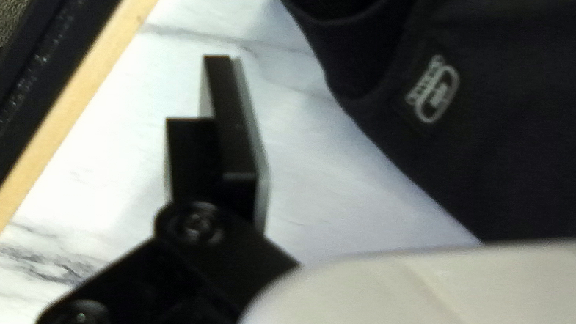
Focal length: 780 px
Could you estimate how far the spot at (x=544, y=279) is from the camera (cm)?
Looks like 8.2 cm.

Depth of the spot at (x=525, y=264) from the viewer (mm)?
Roughly 84 mm from the viewpoint.

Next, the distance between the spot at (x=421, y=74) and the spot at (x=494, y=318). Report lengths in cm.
Roughly 15.3 cm.

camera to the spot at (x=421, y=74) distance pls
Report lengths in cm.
22.4 cm, roughly.

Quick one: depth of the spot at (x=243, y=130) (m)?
Somewhere near 0.119 m.

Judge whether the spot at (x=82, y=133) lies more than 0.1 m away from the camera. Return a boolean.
True

